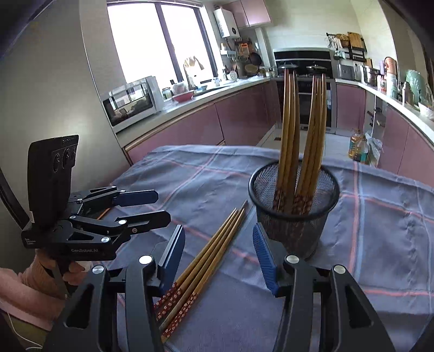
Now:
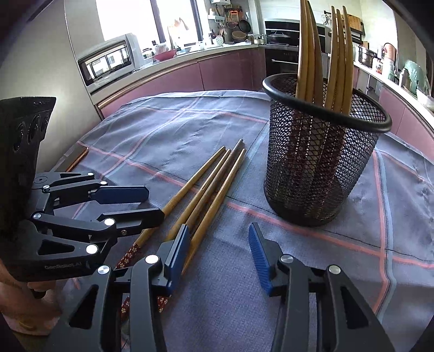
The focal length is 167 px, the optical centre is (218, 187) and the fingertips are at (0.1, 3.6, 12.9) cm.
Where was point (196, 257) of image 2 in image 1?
[205, 287]
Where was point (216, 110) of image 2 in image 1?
[228, 169]
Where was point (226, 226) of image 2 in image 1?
[230, 265]
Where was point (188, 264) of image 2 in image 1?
[199, 292]
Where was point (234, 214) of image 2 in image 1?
[236, 257]
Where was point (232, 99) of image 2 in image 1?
[242, 158]
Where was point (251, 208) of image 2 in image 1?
[248, 254]
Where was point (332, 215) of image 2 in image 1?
[306, 257]
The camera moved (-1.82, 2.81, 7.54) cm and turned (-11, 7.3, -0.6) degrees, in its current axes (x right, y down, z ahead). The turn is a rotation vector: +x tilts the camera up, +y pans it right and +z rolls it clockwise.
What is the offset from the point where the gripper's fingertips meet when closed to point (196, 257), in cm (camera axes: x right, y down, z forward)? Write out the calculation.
In image 1: (205, 287)
Lens distortion: too large to triangulate
Depth ~ 12.0 cm
Right of the camera ~ -1.7 cm
Down from the camera ~ 5.4 cm
Offset = (right, down, depth) - fingertips = (-1.7, 5.4, 12.0) - (0.1, 3.6, 12.9) = (-1.8, 1.8, -0.9) cm
Is that point where the fingertips would close? maybe
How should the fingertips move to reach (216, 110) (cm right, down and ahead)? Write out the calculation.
In image 1: (228, 169)
Lens distortion: too large to triangulate
Depth ~ 26.7 cm
Right of the camera ~ -0.3 cm
Down from the camera ~ -13.4 cm
Offset = (right, down, depth) - fingertips = (-0.3, -13.4, 26.7) - (0.1, 3.6, 12.9) = (-0.4, -17.0, 13.8) cm
Is that point where the fingertips would close? no
